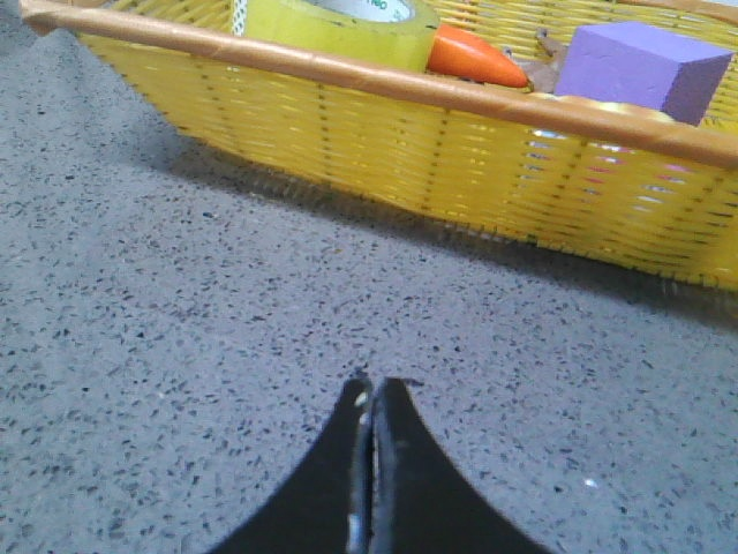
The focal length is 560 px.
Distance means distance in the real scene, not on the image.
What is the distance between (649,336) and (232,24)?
0.249 m

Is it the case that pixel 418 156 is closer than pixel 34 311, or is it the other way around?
pixel 34 311

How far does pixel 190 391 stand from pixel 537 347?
11.8cm

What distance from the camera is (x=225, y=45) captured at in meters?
0.188

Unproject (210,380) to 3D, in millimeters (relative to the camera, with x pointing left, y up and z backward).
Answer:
(49, -34, -169)

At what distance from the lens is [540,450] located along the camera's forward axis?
16.8cm

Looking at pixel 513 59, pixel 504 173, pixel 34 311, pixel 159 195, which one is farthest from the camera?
pixel 513 59

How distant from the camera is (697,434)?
0.182 meters

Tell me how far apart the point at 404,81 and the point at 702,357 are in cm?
14.9

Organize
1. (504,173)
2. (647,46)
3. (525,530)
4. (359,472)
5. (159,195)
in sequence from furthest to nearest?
(647,46), (159,195), (504,173), (525,530), (359,472)

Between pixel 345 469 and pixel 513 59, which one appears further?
pixel 513 59

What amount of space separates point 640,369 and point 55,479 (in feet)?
0.601

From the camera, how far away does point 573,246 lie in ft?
0.759

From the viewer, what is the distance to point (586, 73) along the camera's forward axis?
314 millimetres

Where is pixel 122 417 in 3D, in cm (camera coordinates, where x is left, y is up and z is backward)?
(6.8, -4.1, -15.4)

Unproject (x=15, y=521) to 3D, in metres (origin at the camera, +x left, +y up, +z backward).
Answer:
(0.082, -0.058, -0.130)

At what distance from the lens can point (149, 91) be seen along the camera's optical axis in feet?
0.753

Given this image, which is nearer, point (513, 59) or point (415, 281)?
point (415, 281)

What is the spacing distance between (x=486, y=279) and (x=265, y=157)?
4.21 inches

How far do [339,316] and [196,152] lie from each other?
124 millimetres

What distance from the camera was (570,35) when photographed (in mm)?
412

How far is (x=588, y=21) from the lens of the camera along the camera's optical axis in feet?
1.353

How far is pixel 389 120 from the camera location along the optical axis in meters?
0.197
